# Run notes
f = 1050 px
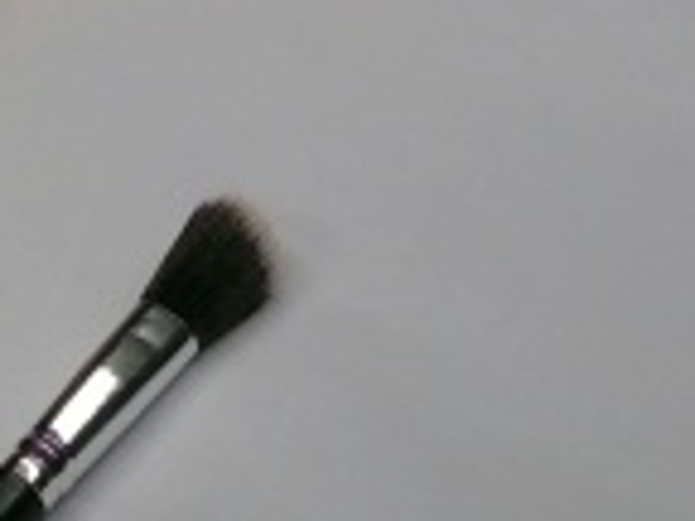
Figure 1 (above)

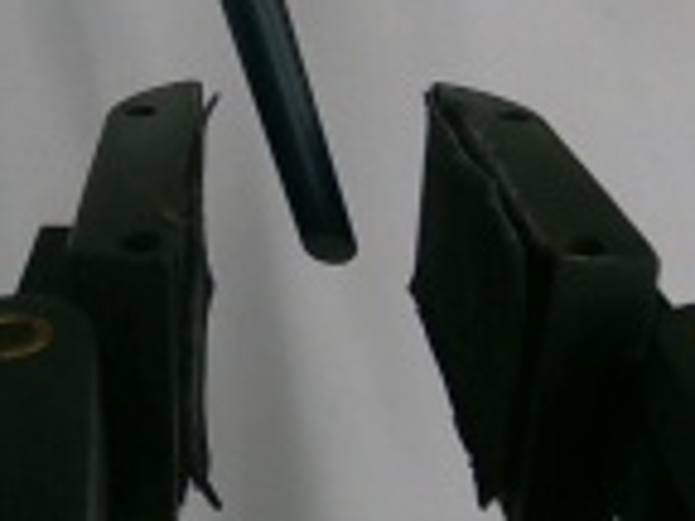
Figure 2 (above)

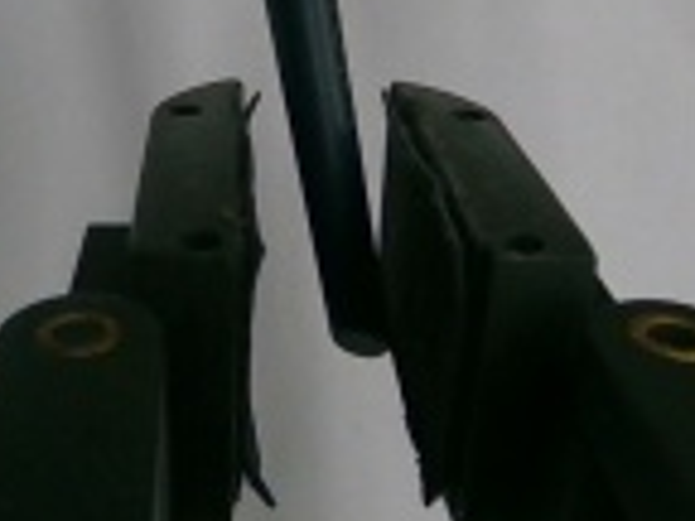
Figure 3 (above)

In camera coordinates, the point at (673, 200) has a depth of 22.4 centimetres.
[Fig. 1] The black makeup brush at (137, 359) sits 20.2 centimetres from the camera.
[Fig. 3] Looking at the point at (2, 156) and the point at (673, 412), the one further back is the point at (2, 156).
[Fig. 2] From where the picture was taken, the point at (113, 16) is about 15.3 centimetres away.
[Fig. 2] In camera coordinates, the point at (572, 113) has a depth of 22.7 centimetres.
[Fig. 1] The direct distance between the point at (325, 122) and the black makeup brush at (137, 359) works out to 10.4 centimetres.
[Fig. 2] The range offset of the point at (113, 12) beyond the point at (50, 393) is 8.9 centimetres.
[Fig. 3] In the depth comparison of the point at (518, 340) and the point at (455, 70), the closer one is the point at (518, 340).
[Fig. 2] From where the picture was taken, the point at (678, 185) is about 24.8 centimetres away.
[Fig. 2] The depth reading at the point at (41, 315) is 7.0 centimetres.
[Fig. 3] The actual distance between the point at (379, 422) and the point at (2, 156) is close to 7.0 centimetres.
